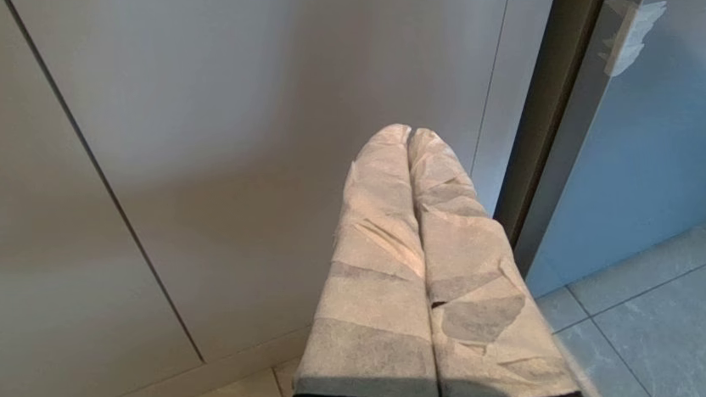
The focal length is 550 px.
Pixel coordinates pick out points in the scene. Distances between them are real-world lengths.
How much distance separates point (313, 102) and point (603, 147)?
16.57 inches

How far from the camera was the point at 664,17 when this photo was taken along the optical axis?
600mm

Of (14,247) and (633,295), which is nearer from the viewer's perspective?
(14,247)

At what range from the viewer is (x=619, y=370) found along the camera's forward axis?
3.370 ft

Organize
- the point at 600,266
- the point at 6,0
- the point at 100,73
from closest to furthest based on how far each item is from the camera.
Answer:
the point at 6,0
the point at 100,73
the point at 600,266

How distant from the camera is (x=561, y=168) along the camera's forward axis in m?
0.786

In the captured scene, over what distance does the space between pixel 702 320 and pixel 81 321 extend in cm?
108.5

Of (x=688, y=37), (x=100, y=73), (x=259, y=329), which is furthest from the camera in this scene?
(x=259, y=329)

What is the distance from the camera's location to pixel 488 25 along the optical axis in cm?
61.3

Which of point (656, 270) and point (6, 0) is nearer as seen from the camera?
point (6, 0)

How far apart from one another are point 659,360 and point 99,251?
97.3 centimetres

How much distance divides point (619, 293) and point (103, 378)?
3.101ft

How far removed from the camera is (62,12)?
15.92 inches

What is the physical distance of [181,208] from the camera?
607 millimetres

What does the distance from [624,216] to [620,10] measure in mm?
479

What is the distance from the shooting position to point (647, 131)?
2.533 ft

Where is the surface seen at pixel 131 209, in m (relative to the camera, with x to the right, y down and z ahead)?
(-0.229, 0.010, 0.577)

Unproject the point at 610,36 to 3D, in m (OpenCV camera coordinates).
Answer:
(0.287, -0.181, 0.617)

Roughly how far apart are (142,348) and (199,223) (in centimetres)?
25.5

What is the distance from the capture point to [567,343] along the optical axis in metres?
1.057

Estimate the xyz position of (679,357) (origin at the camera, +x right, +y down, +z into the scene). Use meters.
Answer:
(0.603, 0.294, 1.042)

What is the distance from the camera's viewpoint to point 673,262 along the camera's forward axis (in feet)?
3.833

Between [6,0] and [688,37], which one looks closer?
[6,0]
